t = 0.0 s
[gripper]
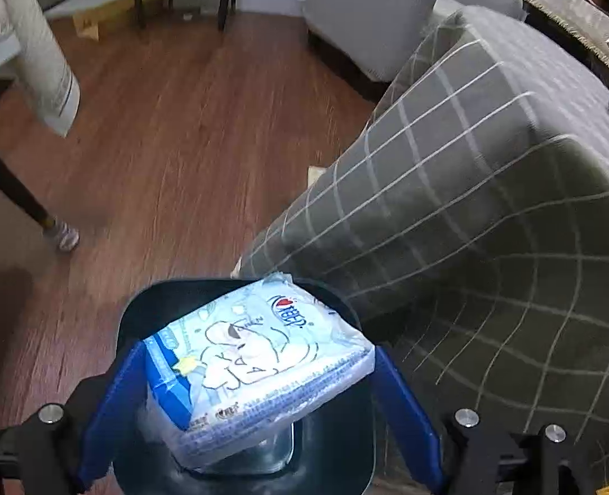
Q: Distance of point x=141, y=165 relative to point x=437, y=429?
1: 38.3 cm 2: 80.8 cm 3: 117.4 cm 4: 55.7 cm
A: 2
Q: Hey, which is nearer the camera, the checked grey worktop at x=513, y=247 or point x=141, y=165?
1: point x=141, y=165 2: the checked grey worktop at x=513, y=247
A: 2
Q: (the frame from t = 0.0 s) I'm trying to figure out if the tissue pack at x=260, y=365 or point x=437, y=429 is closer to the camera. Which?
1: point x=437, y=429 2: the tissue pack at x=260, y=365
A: 1
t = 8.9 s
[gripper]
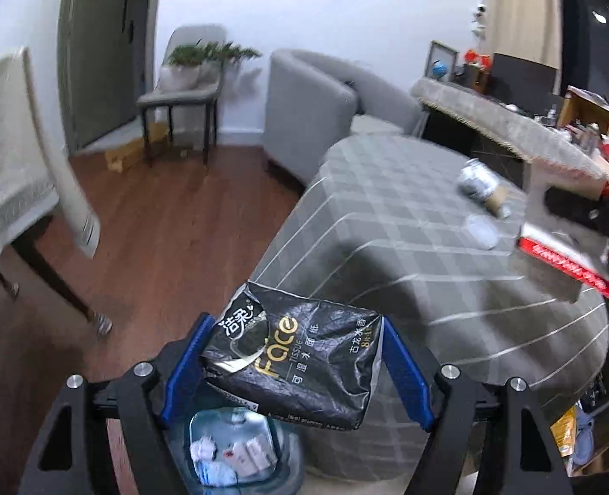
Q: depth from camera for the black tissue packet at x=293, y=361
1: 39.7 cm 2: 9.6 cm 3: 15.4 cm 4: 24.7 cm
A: 2
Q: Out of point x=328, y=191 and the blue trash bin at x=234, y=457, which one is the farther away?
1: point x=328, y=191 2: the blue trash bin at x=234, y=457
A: 2
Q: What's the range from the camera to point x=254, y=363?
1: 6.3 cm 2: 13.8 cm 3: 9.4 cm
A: 3
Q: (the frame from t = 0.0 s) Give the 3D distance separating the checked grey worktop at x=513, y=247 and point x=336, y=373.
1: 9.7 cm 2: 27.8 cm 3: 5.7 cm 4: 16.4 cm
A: 4
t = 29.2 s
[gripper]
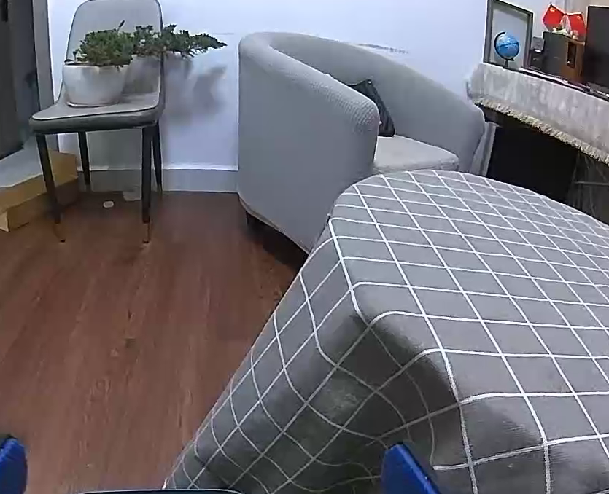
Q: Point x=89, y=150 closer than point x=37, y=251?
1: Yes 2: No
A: 2
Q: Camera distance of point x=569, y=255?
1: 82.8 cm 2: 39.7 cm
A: 2
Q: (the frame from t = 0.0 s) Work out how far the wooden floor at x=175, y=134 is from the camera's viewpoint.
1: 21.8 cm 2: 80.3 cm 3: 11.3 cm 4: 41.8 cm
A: 2
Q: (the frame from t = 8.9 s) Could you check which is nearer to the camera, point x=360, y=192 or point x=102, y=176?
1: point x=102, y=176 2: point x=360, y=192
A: 2
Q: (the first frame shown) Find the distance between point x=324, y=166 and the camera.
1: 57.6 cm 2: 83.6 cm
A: 2
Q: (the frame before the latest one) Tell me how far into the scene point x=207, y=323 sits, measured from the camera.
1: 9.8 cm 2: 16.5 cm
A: 1
